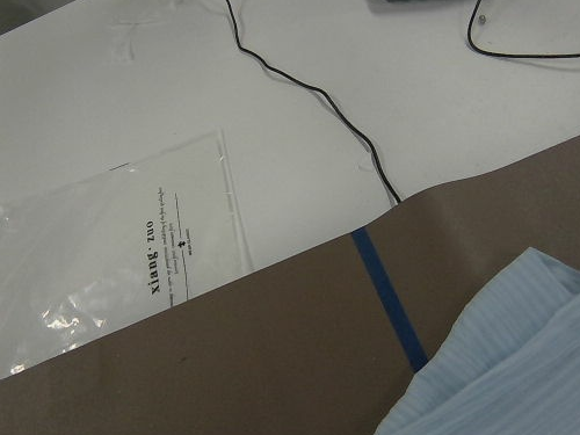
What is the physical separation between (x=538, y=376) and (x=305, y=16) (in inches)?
20.54

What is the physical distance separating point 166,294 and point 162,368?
0.16 metres

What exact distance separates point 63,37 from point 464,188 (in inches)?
27.55

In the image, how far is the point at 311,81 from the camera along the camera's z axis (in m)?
0.60

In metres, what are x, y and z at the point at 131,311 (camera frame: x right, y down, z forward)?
(-0.146, 0.087, 0.497)

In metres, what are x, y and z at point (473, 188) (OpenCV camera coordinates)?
(0.119, -0.019, 0.351)

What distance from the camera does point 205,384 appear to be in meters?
0.33

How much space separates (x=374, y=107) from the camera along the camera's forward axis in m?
0.56

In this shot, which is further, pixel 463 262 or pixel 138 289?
pixel 138 289

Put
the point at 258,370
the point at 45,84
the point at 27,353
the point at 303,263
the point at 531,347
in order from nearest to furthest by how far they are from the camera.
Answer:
the point at 531,347 < the point at 258,370 < the point at 303,263 < the point at 27,353 < the point at 45,84

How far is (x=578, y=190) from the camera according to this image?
33.3cm

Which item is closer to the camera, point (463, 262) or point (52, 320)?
point (463, 262)

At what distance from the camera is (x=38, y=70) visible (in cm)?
77.9

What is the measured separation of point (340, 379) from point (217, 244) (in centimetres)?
23.4

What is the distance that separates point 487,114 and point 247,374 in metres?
0.34

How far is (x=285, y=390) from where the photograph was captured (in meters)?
0.32

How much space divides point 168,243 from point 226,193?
76mm

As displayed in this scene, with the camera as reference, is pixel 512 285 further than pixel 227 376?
No

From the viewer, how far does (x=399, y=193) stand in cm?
49.2

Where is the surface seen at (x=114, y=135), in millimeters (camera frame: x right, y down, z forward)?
(-213, -100, 648)

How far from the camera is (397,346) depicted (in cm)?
31.5

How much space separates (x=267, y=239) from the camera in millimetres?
501

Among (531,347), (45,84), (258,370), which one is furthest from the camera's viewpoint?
(45,84)
